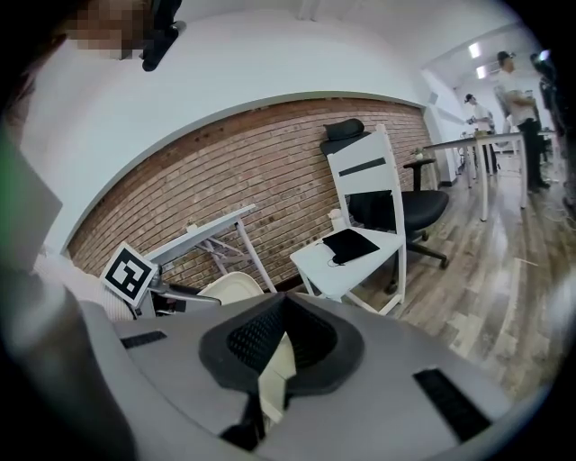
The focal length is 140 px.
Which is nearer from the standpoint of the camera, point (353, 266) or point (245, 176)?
point (353, 266)

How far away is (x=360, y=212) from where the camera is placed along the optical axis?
76.3 centimetres

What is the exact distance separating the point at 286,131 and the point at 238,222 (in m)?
0.802

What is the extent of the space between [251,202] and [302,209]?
0.384m

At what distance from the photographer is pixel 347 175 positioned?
2.037ft

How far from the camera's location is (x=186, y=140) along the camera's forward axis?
744 millimetres

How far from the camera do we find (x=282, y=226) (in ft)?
3.299

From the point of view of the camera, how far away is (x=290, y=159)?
94.5cm

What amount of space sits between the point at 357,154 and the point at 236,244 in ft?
3.000

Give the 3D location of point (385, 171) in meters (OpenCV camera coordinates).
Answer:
(0.364, -0.213, 0.427)

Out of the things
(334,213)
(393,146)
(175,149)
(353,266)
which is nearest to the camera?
(353,266)

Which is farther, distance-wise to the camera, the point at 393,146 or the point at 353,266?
the point at 393,146

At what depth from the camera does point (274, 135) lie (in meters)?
0.890

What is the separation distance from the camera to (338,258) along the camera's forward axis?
1.600ft

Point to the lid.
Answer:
(232, 286)

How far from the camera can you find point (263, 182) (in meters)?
0.926

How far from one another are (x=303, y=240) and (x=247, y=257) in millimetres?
510

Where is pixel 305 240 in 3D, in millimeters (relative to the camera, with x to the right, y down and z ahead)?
(131, 102, 1068)
